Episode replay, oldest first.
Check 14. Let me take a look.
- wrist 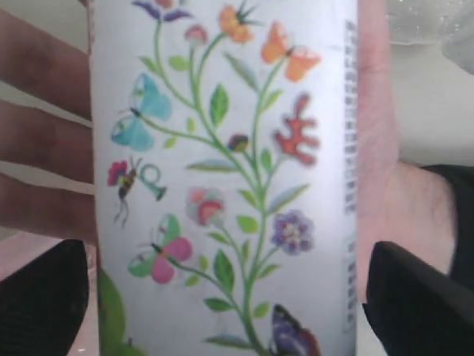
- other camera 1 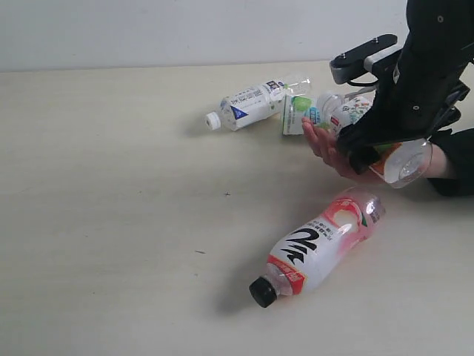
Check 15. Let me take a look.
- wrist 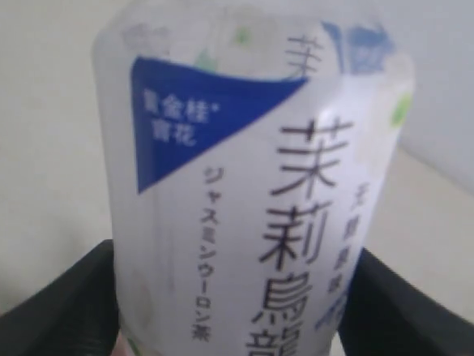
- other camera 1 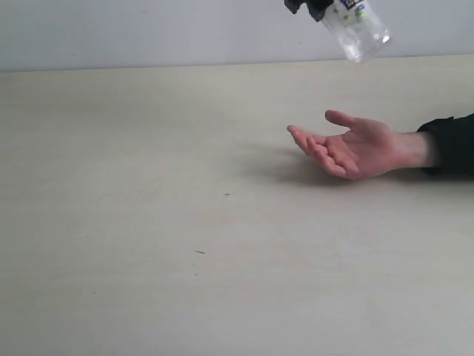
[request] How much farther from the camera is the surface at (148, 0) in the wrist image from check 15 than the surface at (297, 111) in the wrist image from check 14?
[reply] 25.9 cm.
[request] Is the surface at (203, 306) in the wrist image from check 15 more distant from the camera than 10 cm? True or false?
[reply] False.
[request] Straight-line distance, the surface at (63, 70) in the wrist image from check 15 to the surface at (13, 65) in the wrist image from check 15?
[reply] 3.5 cm.
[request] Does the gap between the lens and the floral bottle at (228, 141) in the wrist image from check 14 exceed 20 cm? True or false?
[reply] False.
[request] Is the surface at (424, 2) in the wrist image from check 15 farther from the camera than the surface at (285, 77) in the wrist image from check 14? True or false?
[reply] True.
